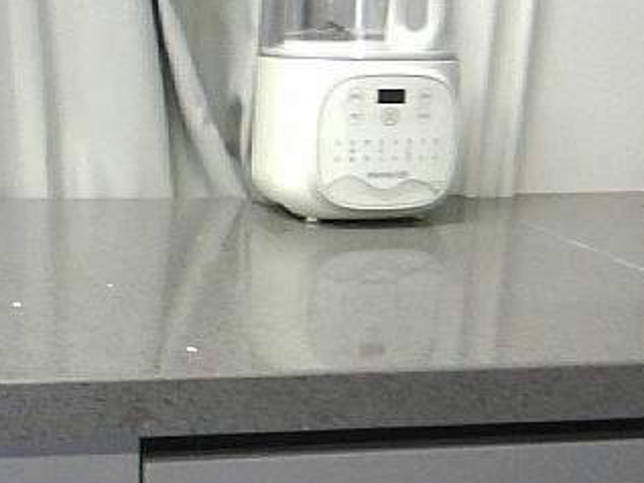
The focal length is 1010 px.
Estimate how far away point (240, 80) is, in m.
1.200
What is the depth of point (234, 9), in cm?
117.3
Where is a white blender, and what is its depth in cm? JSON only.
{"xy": [356, 67], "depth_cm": 98.7}
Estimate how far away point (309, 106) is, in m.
1.000
